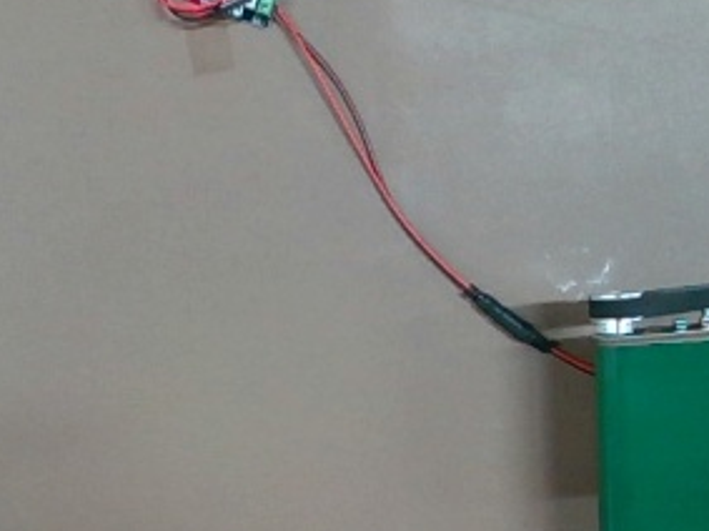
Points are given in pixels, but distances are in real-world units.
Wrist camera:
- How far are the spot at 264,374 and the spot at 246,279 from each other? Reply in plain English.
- Looks like 0.056 metres.
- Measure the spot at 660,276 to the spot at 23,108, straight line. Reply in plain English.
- 0.376 metres
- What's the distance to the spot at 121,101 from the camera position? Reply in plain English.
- Close to 0.546 metres.
